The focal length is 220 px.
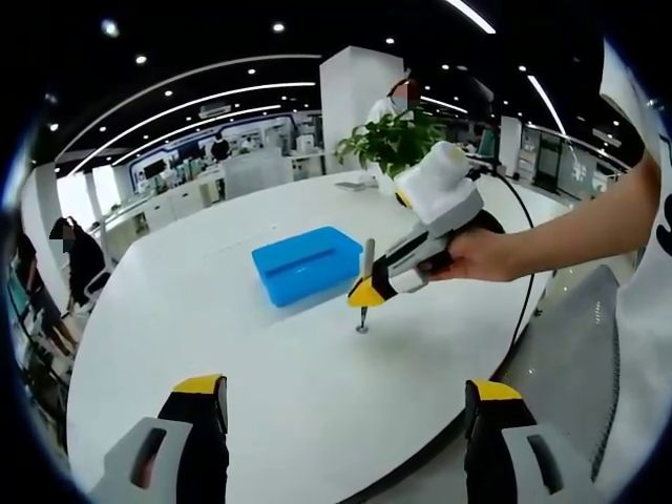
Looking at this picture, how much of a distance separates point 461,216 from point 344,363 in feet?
0.68

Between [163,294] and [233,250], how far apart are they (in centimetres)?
21.5

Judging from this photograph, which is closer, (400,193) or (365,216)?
(400,193)

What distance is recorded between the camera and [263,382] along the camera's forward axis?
0.753ft

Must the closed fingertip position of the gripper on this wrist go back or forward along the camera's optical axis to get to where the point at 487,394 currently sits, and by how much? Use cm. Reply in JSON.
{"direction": "back", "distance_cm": 4.2}

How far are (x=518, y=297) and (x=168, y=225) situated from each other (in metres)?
1.28

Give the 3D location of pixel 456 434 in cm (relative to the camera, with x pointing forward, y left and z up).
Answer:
(16.5, -11.2, -16.8)

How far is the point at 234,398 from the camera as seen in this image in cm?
20.8

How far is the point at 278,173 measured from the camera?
5.709ft

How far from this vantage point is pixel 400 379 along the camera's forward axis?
0.23m

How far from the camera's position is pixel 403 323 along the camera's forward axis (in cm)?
29.7

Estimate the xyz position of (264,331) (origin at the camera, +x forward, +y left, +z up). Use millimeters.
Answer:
(296, 121, -85)

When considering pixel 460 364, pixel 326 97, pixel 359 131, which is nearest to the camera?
pixel 460 364

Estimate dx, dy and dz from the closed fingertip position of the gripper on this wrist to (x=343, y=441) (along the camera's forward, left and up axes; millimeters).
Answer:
(57, 8, -108)

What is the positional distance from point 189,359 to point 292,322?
6.85 inches

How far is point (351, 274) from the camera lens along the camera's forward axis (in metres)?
0.38

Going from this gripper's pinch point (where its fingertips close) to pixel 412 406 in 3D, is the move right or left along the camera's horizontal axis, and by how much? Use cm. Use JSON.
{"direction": "right", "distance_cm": 6.5}

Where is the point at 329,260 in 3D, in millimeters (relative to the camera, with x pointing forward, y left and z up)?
(432, 37, 23)

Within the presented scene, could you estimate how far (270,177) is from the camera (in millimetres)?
1694

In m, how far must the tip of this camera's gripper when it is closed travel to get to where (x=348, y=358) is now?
0.15

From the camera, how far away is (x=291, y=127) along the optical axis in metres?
4.26

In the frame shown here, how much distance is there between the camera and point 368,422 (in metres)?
0.19

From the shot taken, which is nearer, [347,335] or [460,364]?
[460,364]

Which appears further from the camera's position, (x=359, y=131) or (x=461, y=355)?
(x=359, y=131)

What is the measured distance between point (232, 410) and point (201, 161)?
5.51m

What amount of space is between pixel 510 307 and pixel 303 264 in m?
0.39

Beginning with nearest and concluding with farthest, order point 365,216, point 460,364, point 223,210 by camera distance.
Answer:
point 460,364, point 365,216, point 223,210
